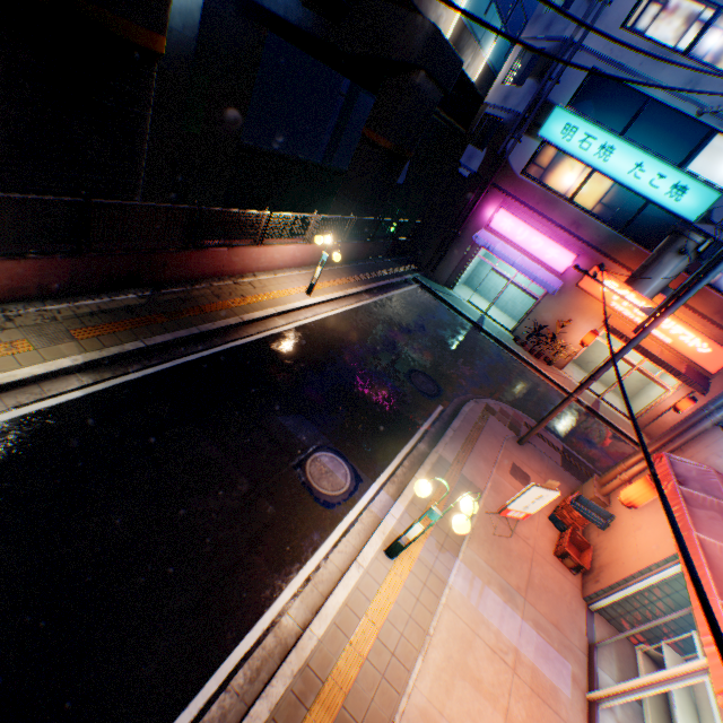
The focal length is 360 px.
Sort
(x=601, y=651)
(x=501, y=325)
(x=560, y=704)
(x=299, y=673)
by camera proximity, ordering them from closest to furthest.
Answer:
(x=299, y=673)
(x=560, y=704)
(x=601, y=651)
(x=501, y=325)

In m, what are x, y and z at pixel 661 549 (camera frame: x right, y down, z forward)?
(6.10, 3.83, 7.35)

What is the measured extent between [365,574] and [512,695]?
3.06m

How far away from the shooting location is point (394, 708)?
5148 millimetres

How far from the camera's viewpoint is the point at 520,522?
9273 mm

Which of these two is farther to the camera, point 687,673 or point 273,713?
point 687,673

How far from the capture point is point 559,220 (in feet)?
58.1

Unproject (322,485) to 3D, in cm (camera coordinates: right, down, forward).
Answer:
(-82, 261, 763)

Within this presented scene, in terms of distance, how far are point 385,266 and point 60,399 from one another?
15.8 meters

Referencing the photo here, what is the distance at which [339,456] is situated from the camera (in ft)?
27.6

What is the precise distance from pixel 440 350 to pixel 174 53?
1782 cm

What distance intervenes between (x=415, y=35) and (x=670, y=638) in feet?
65.6

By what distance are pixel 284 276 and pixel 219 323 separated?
4355 mm

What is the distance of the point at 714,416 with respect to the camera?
27.3 feet

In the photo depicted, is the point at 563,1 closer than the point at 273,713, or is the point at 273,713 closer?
the point at 273,713

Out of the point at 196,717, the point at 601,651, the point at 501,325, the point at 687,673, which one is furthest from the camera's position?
the point at 501,325

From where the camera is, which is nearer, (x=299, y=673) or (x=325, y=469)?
(x=299, y=673)

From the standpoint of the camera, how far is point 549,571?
849 cm

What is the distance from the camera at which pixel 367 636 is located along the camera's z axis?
18.6ft

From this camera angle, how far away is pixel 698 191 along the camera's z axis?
14.9m

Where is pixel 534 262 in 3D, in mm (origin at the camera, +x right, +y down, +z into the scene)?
(9226, -5259, 19234)

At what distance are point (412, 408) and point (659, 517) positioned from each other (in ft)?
20.6

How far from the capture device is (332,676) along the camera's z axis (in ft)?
16.7
